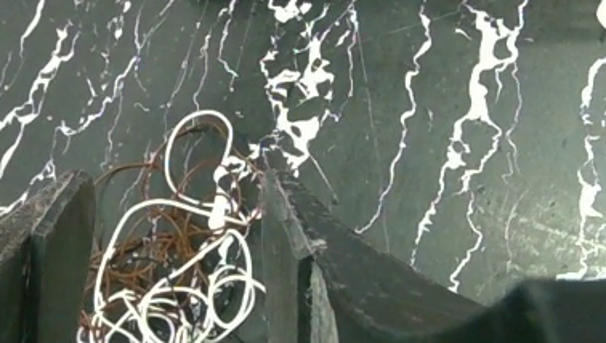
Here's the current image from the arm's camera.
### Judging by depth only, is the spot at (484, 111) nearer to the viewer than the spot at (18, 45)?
yes

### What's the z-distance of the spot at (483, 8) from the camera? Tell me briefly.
Looks like 39.5 cm.

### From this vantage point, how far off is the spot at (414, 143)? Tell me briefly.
Somewhere near 39.1 cm.

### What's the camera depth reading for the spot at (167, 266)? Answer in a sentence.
Its depth is about 43.0 cm.

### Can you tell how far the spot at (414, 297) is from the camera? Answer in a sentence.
The camera is 8.1 cm from the spot at (414, 297).

